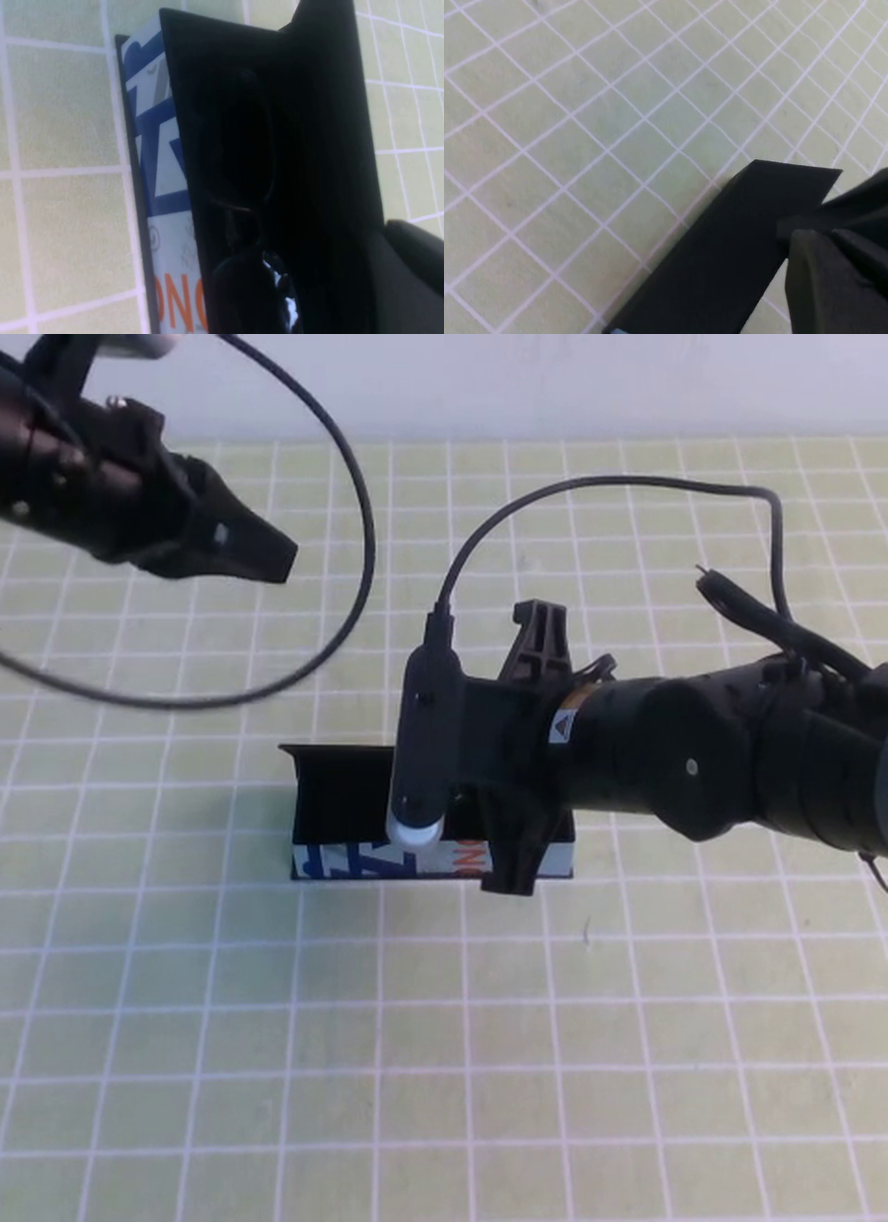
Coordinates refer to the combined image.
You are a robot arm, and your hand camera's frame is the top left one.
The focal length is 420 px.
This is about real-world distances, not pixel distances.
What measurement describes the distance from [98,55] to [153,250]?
3.23 inches

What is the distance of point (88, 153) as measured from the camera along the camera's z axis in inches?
6.35

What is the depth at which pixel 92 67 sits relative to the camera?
0.557ft

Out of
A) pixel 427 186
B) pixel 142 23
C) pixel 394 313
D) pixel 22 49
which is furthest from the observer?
pixel 427 186

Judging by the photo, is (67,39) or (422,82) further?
(422,82)

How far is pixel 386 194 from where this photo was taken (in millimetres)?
290

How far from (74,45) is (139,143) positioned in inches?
1.79

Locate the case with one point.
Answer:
(164, 174)

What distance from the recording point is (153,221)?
0.17m

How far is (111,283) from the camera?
0.16m

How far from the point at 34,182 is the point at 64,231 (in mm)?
20

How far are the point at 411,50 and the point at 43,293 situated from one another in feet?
1.12

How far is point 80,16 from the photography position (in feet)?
0.57

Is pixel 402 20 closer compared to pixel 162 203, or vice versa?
pixel 162 203

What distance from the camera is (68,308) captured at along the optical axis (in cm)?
14.9

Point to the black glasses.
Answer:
(235, 155)

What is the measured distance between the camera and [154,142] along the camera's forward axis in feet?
0.54

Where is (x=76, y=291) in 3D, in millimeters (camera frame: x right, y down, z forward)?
(-51, 41, 150)

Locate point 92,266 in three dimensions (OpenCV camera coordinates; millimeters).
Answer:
(-47, 33, 154)
